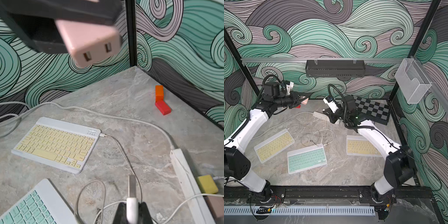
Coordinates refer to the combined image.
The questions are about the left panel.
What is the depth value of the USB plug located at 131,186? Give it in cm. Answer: Roughly 10.4 cm
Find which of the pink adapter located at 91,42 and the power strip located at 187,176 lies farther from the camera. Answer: The power strip
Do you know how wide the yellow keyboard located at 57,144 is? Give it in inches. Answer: Roughly 6.2 in
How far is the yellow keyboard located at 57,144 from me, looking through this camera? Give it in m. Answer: Roughly 0.474 m
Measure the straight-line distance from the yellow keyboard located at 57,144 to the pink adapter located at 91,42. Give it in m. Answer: Roughly 0.432 m
